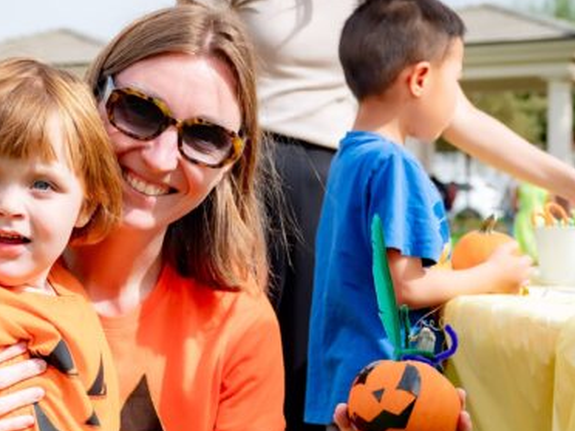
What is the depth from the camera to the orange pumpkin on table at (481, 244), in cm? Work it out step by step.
Edge pixels: (451, 267), (500, 231)
True span across the line of sight: about 14.8 cm
Apparent span = sqrt((500 - 451)^2 + (267 - 231)^2) = 61 px
Focal length: about 1180 px
Distance = focal length * true span / apparent span = 1180 * 14.8 / 61 = 286.3 cm
